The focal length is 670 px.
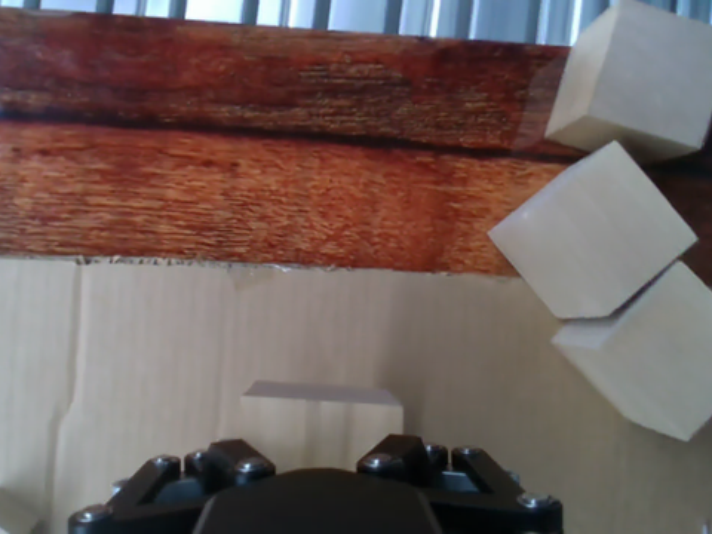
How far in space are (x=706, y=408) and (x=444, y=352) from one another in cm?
12.8

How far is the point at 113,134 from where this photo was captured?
0.367 m

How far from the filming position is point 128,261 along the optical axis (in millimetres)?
365

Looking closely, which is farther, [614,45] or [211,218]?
[211,218]

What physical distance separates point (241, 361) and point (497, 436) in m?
0.148

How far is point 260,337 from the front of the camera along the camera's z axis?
1.208 ft

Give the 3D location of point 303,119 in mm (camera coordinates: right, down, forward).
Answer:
(-30, -83, 375)

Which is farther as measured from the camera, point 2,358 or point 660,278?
point 2,358

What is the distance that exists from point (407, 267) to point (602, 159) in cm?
11.6

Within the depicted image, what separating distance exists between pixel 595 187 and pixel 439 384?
0.133 m

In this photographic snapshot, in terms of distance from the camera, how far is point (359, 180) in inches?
14.87

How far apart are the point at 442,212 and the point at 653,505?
0.657ft

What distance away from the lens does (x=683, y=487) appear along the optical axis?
1.262 feet

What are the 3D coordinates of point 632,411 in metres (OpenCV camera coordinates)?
(0.142, 0.074, 0.353)

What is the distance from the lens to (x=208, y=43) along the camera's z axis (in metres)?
0.371

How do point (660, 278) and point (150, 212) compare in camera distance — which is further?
point (150, 212)

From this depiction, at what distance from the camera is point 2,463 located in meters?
0.356

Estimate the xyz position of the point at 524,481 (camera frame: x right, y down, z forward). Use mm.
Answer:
(93, 119, 379)

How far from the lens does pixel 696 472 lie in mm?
385

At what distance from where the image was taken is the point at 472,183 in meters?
0.382

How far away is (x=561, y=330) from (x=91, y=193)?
0.271 meters
